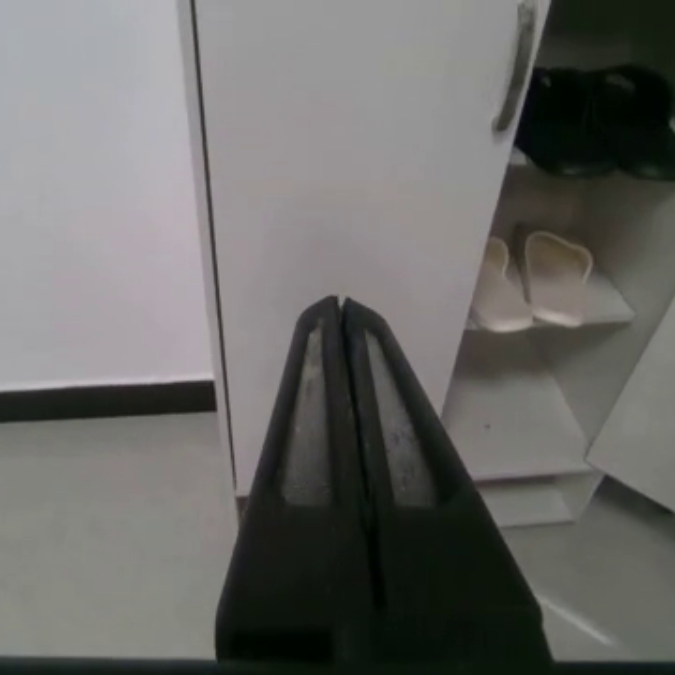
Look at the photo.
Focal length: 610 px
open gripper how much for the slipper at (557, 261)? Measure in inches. 2.7 inches
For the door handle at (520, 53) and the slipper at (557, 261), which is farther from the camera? the slipper
